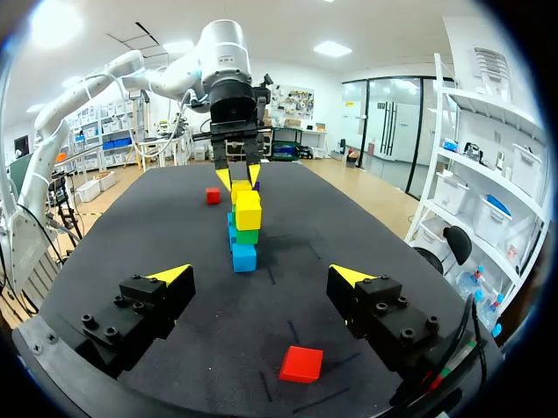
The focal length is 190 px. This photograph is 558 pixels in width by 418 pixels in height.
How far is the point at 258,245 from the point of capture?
30.3cm

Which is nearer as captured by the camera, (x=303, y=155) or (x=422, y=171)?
(x=422, y=171)

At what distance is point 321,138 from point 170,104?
152.89 inches

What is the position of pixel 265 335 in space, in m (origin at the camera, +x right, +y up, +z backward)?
(-0.012, -0.134, -0.162)

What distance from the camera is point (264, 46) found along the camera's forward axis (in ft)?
8.989

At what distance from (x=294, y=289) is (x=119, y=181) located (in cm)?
369.2

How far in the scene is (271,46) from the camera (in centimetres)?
278.5

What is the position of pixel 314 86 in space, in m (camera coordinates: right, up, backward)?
(0.953, 3.131, -3.965)

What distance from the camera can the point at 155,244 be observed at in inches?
10.36

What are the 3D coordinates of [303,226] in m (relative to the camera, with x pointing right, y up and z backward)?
(0.049, -0.034, -0.366)

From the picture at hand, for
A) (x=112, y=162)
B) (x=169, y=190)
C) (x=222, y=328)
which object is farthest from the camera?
(x=112, y=162)

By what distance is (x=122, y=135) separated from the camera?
9.956ft

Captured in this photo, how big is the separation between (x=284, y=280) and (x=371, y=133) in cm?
451.9

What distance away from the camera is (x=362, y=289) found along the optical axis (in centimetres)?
6.6

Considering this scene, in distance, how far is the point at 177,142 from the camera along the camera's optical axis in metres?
2.657

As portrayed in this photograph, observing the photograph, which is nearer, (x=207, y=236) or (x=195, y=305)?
(x=195, y=305)

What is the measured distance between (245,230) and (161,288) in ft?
0.586

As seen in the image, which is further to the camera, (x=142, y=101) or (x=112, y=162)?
(x=112, y=162)

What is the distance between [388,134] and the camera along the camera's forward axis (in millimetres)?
3245

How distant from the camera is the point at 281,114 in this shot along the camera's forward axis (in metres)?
4.124

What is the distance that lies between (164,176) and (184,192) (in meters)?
0.200

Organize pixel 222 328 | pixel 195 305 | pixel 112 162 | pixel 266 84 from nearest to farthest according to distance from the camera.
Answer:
pixel 222 328
pixel 195 305
pixel 266 84
pixel 112 162

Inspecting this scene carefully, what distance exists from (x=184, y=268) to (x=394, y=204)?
2.947 m
